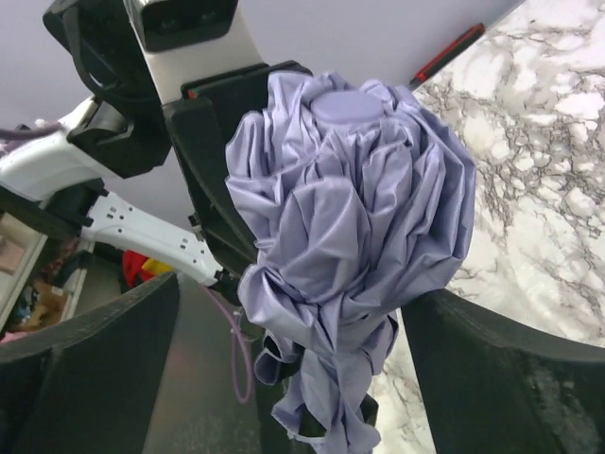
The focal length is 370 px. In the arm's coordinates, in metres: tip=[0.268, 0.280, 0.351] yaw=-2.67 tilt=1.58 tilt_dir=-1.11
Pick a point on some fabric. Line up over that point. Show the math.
Fabric: pixel (355, 210)
Going straight down, the gripper lands at: (519, 428)
Offset right in the image: about 0.050 m (as if seen from straight overhead; perspective puts the point's pixel left of the landing spot)
Offset up in the image: about -0.016 m (as if seen from straight overhead; perspective puts the point's pixel above the landing spot)
Image right, in the arm's axes = (cos(yaw), sin(yaw)) = (cos(-2.67), sin(-2.67)) = (-0.891, -0.454)
Image up, in the arm's axes = (-sin(yaw), cos(yaw)) = (0.454, -0.891)
Move = offset right * image right + offset up * image up = 0.050 * (-0.891, -0.454) + (-0.016) * (0.454, -0.891) = (-0.052, -0.008) m
Target = tip + move = (0.268, 0.280) + (-0.052, -0.008) = (0.216, 0.272) m
Length of the move = sqrt((-0.052)^2 + (-0.008)^2) = 0.053 m
Lined up already (within 0.02 m)? 0.053 >= 0.02, so no
